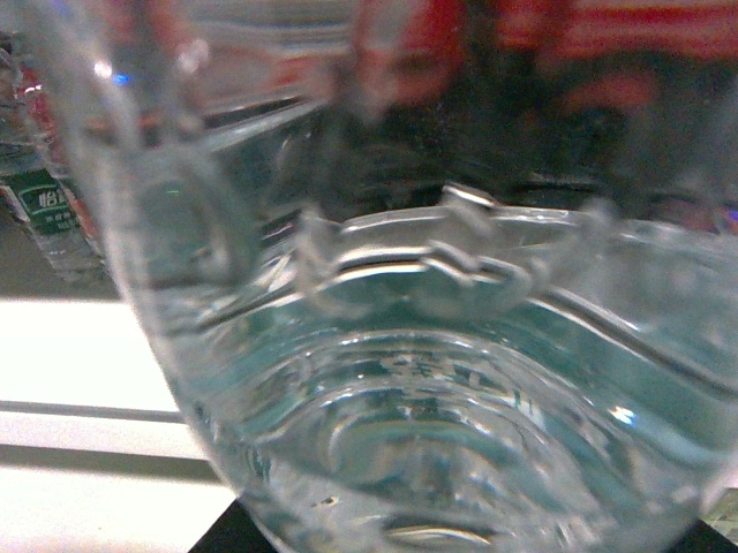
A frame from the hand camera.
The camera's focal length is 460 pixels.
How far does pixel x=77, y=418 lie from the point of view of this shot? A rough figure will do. 398 mm
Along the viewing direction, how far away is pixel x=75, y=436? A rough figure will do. 390 mm
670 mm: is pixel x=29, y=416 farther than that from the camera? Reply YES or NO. NO
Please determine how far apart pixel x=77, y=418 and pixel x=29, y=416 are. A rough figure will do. 45 mm
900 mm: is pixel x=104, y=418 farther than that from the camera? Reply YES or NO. NO
